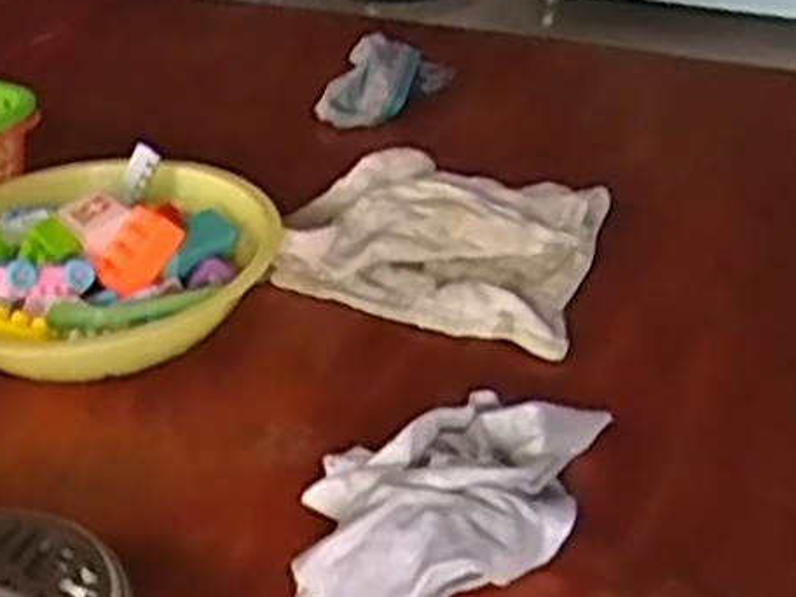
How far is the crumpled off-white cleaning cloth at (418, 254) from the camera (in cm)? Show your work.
Edges: (287, 215), (578, 289)
Actual size: about 21.4 cm
Size in the image = sqrt((578 - 287)^2 + (289 - 215)^2) = 300 px
Focal length: about 1230 px
Distance from the camera = focal length * actual size / size in the image = 1230 * 21.4 / 300 = 87.7 cm
